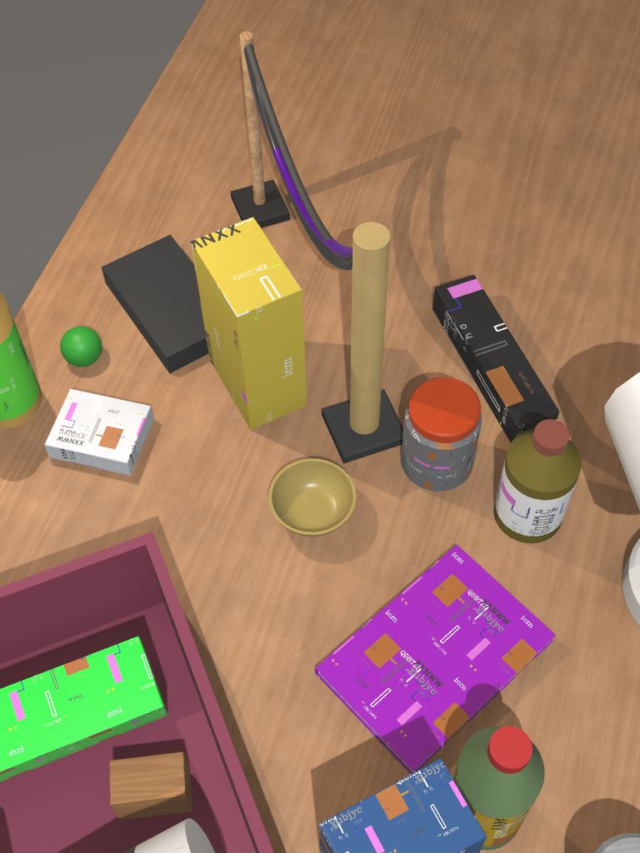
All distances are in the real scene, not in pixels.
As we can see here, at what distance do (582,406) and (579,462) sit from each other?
168 mm

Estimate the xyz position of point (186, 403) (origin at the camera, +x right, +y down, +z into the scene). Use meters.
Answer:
(-0.138, -0.024, 1.154)

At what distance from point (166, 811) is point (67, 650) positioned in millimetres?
176

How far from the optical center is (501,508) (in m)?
1.048

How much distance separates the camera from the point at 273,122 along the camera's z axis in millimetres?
1093

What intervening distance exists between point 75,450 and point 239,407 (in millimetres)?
169

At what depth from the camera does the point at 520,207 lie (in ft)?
4.254

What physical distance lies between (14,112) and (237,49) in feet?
4.832

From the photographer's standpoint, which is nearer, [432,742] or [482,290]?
[432,742]

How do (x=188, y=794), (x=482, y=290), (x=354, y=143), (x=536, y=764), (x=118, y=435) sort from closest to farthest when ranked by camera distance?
1. (x=536, y=764)
2. (x=188, y=794)
3. (x=118, y=435)
4. (x=482, y=290)
5. (x=354, y=143)

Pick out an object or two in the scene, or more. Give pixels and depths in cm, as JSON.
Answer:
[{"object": "block", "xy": [150, 785], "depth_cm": 89.0}, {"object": "bottle", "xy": [537, 482], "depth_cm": 97.8}]

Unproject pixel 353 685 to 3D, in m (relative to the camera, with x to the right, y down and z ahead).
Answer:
(0.029, 0.225, 0.975)

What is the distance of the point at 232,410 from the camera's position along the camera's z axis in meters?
1.149

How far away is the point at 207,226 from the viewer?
128.7cm

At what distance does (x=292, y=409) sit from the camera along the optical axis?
1142mm

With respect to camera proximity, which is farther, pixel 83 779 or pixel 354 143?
pixel 354 143

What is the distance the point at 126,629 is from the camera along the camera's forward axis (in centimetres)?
101.7

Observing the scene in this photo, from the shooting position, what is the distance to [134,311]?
1183 mm
